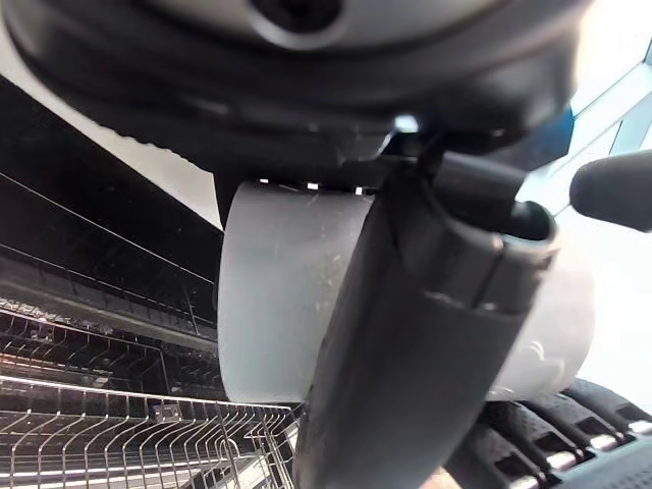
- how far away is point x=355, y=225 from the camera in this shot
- Its depth is about 8.3 cm.
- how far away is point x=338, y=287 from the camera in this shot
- Its depth is about 8.0 cm.
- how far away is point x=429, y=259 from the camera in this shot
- Its depth is about 5.1 cm.
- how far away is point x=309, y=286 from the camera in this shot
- Its depth is about 8.0 cm.
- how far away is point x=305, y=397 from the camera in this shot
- Its depth is about 8.5 cm.
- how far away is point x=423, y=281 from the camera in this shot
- Its depth is about 5.2 cm.
